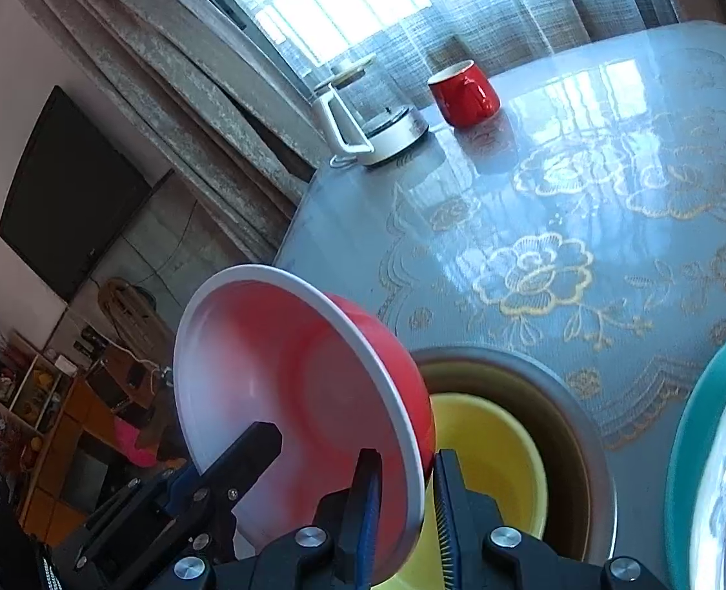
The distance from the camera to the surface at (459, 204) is 39 centimetres.
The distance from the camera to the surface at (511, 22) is 77 centimetres.
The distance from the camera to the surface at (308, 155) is 102 centimetres.
